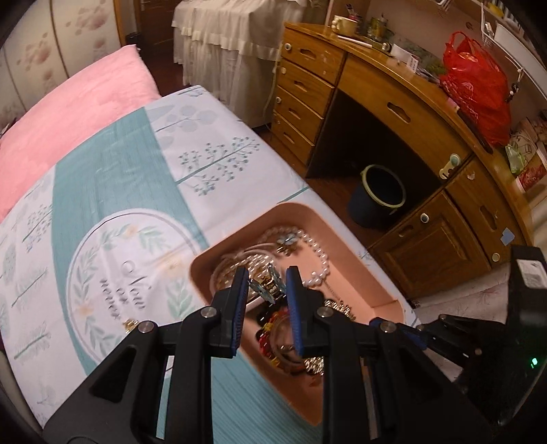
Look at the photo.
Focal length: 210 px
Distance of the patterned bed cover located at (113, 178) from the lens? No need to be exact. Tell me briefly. 10 inches, roughly.
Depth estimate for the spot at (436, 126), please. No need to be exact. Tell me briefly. Somewhere near 16 inches.
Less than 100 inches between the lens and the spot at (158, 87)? yes
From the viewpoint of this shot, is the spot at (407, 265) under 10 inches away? no
